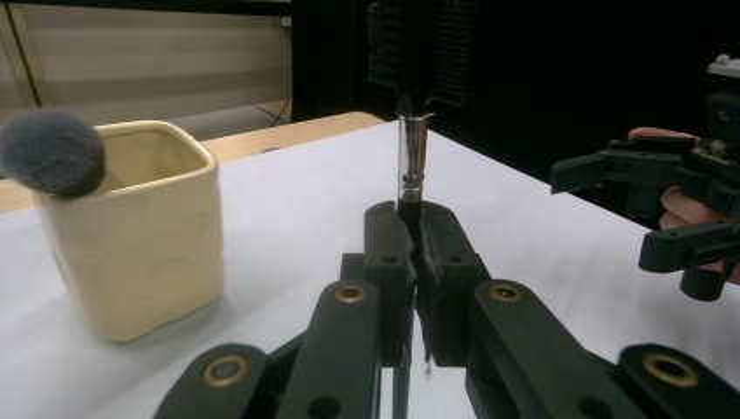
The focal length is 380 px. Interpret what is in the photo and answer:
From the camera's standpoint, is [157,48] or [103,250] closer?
[103,250]

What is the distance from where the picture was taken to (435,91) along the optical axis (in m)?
0.082

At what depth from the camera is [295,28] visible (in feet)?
4.194

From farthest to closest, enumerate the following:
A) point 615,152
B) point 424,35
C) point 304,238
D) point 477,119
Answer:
point 477,119, point 304,238, point 615,152, point 424,35

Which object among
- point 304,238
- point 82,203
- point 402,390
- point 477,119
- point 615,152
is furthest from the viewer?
point 477,119

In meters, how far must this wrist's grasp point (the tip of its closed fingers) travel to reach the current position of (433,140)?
0.505

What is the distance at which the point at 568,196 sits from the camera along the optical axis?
1.676 feet

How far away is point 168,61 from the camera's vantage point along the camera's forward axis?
4.506 ft

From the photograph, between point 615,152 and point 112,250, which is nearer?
point 112,250

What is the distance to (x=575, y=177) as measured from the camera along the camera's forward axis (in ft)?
0.919

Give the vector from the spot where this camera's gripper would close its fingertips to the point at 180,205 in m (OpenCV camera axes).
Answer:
(-0.112, -0.010, 0.091)

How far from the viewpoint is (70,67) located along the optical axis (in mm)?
1162

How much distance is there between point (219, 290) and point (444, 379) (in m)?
0.165

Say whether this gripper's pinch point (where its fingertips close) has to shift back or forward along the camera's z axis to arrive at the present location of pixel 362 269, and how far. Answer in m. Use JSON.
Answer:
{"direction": "back", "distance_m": 0.032}

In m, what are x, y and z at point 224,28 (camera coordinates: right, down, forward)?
(-0.574, -0.709, 1.476)

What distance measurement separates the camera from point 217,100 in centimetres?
160.4

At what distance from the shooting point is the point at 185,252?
0.730ft

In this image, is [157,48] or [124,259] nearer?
[124,259]

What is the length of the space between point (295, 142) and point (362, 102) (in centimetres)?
100.6

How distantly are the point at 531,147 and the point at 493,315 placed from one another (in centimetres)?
102.9

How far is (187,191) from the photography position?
0.203 metres

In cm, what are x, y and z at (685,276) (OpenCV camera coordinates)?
(24.4, 5.2, 29.1)

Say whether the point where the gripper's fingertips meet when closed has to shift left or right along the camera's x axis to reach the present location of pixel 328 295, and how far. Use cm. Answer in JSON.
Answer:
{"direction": "left", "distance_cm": 1.7}

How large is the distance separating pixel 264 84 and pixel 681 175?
5.726ft

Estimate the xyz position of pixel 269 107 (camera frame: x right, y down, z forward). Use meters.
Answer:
(-0.529, -0.535, 1.983)

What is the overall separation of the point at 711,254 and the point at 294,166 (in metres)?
0.381

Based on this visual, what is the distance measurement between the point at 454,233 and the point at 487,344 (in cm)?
3.0
